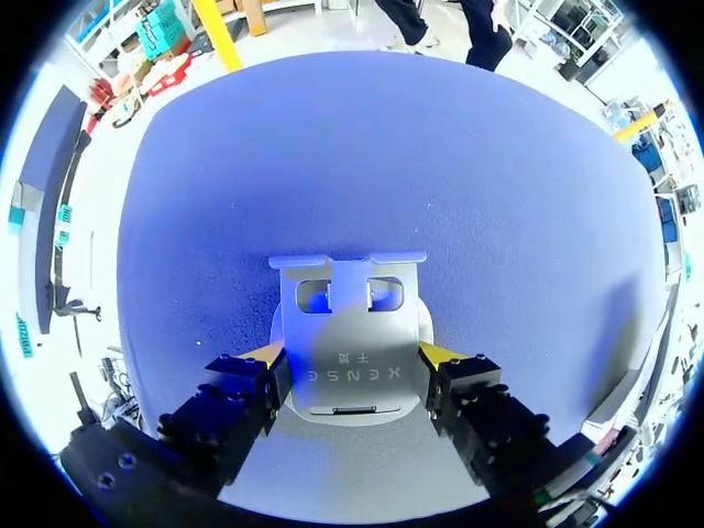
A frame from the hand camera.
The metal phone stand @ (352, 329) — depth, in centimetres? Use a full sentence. Relative to the camera, the metal phone stand @ (352, 329) sits at a depth of 9.7 centimetres.
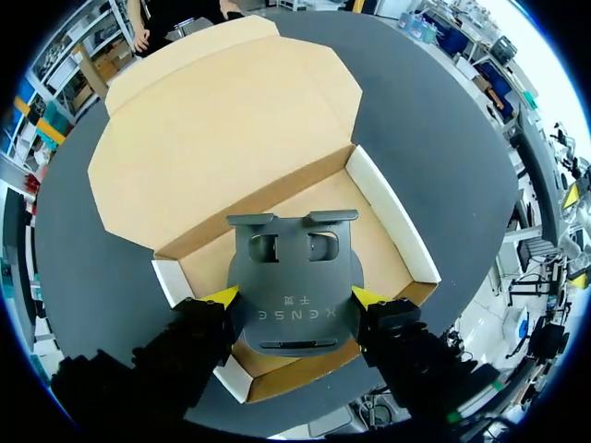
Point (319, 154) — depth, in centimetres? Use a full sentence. Relative to the camera, point (319, 154) sits at a depth of 14.2 centimetres.
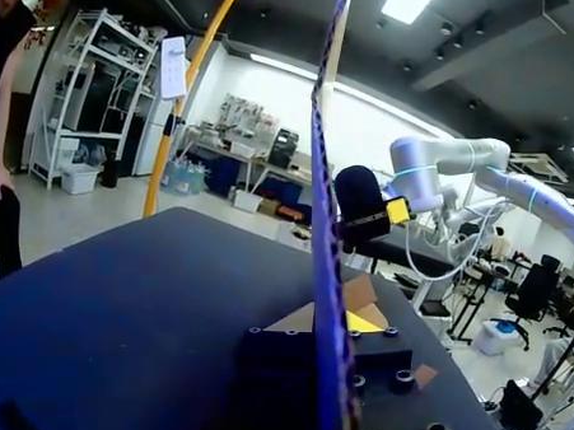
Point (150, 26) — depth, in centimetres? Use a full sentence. Relative to the camera, point (150, 26) sits at a depth of 278.7 centimetres.
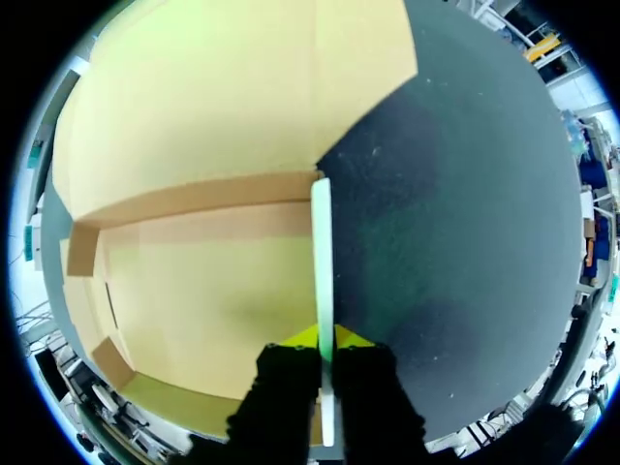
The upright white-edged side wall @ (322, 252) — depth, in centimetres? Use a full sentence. Relative to the camera, the upright white-edged side wall @ (322, 252) sits at a depth of 6.8 centimetres.
